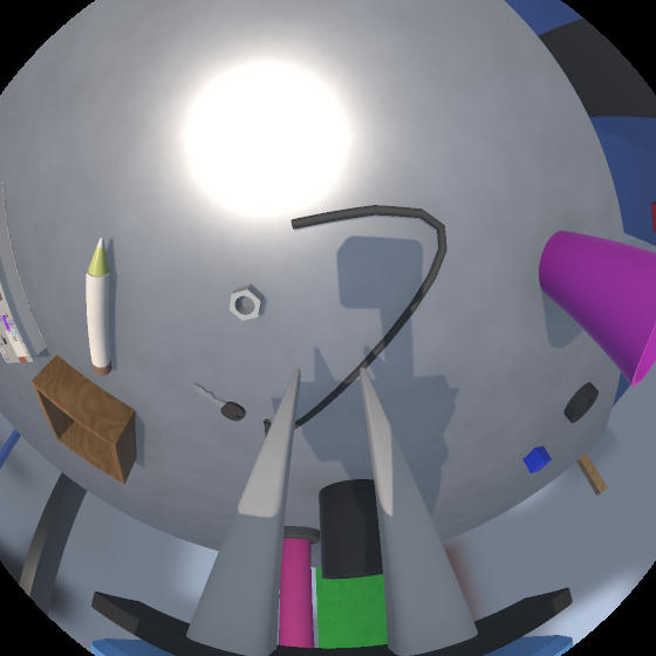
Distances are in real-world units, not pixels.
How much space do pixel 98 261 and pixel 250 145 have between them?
10.9 cm

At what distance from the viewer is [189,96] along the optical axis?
7.3 centimetres

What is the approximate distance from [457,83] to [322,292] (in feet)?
0.472

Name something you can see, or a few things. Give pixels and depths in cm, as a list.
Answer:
- tray [90, 415]: 13.9 cm
- key [226, 407]: 16.9 cm
- cup [589, 295]: 8.2 cm
- nut [243, 309]: 13.1 cm
- mug [349, 530]: 18.7 cm
- marker [98, 311]: 11.3 cm

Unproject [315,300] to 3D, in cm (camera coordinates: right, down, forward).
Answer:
(-0.7, -1.5, 13.4)

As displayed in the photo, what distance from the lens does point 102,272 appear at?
104 mm

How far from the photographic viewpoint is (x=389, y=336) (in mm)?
143

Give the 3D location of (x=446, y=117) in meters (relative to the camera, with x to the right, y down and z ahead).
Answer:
(0.061, -0.108, 0.086)

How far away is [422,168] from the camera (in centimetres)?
10.1

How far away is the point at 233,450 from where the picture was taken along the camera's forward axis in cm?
20.3

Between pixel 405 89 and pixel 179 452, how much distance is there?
1.122 ft

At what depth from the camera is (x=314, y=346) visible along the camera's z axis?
0.488 ft

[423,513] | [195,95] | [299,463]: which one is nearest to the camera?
[423,513]

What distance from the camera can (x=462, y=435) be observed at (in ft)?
0.694

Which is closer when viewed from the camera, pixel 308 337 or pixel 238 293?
pixel 238 293

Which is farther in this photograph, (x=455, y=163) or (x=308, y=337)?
(x=308, y=337)

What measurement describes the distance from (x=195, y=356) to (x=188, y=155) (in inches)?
4.81

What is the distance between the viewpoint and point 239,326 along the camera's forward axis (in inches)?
5.51
